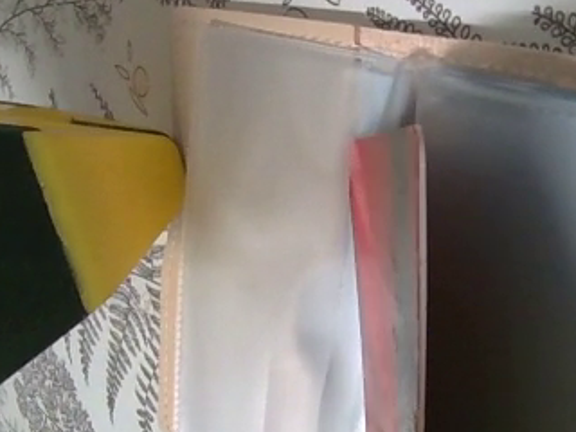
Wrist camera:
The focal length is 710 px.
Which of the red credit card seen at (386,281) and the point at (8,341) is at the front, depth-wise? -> the red credit card seen at (386,281)
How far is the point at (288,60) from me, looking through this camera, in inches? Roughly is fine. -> 5 in
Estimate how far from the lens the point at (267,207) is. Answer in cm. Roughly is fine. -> 15 cm
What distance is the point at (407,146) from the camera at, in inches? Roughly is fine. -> 4 in
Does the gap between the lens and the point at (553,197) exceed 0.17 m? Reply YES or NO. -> NO
